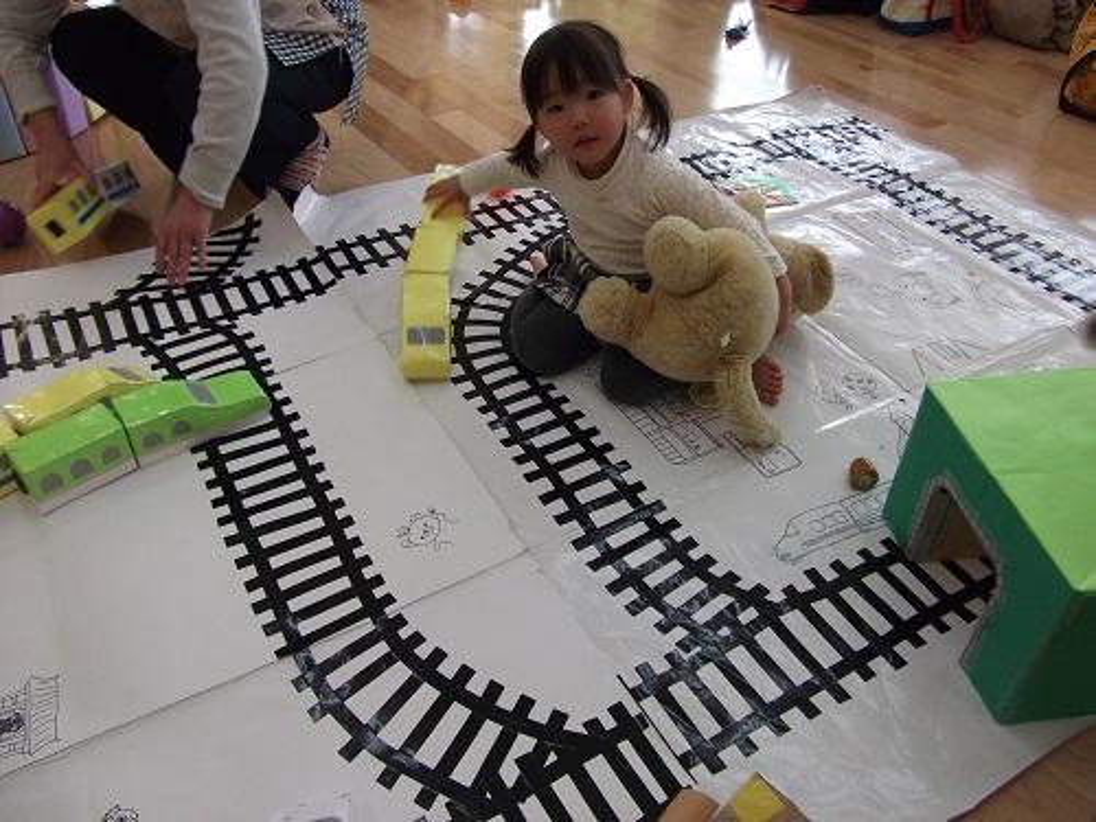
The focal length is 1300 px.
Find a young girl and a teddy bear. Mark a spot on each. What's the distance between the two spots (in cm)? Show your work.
Young girl: at (597, 204), depth ≈ 169.0 cm
Teddy bear: at (709, 310), depth ≈ 159.3 cm
Offset across the image ≈ 19.6 cm
Depth offset = 169.0 − 159.3 = 9.7 cm
Total distance = √(offset across the image² + depth offset²) = √(19.6² + 9.7²) = 21.9 cm
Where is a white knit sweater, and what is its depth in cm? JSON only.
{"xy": [623, 202], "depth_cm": 167.0}
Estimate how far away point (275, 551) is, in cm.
152.1
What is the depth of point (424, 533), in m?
1.544
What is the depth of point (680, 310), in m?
1.618
